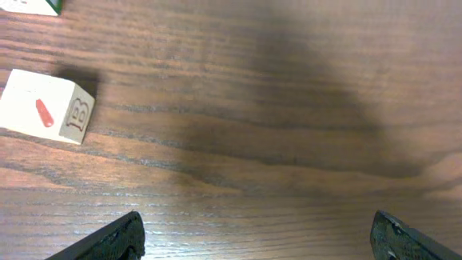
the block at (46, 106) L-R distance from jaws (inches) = left 4
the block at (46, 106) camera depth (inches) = 5
